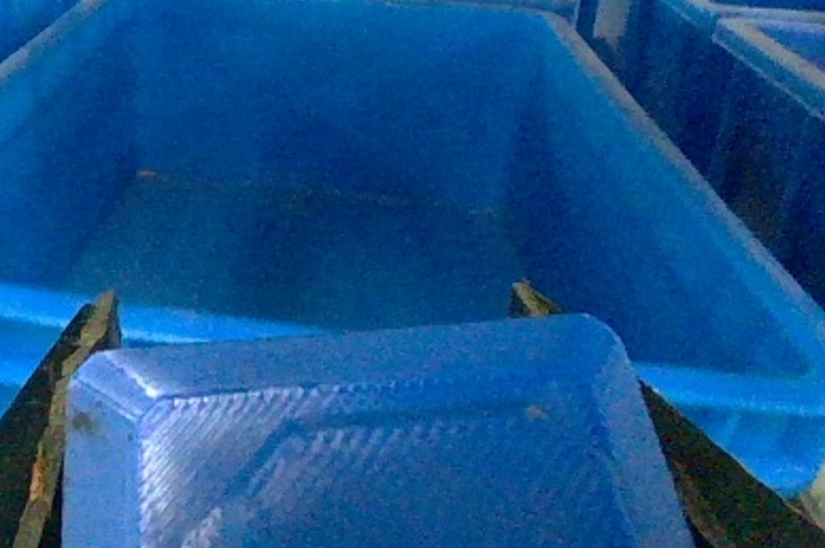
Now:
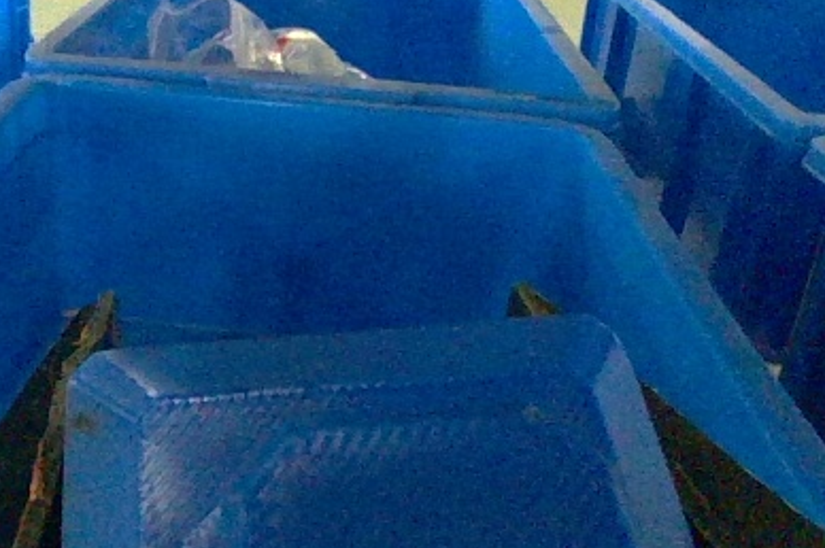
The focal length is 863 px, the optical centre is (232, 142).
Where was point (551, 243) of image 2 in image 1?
[523, 101]
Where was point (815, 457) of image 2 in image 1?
[671, 150]
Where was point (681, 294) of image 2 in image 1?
[603, 89]
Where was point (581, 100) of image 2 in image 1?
out of view
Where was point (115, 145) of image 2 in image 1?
[184, 34]
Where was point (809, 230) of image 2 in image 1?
[722, 93]
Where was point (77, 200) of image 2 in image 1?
[152, 80]
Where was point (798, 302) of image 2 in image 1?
[714, 149]
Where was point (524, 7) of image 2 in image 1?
out of view
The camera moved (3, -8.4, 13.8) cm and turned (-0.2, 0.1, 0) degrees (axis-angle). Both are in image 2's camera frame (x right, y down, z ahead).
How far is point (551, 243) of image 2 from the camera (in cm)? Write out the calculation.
Same point in image 1: (523, 101)
Lens distortion: small
With the camera's turn undone = (523, 101) rotated by (0.2, -0.1, 0) degrees = (521, 98)
Disparity in y = 98 - 243 = -145 px
Pixels from centre = 98 - 142 = -44 px
Depth = (focal length × move down - pixels from centre × move ahead) / disparity = (863 × (-8.4) - (-44) × 13.8) / (-145) = (-7249.2 - (-607.2)) / (-145) = -6642 / (-145) = 45.8 cm
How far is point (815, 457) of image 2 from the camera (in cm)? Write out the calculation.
Same point in image 1: (671, 150)
Lens distortion: small
With the camera's turn undone = (671, 150) rotated by (0.2, -0.1, 0) degrees = (669, 147)
Disparity in y = 147 - 457 = -310 px
Pixels from centre = 147 - 142 = 5 px
Depth = (focal length × move down - pixels from centre × move ahead) / disparity = (863 × (-8.4) - 5 × 13.8) / (-310) = (-7249.2 - 69) / (-310) = -7318.2 / (-310) = 23.6 cm
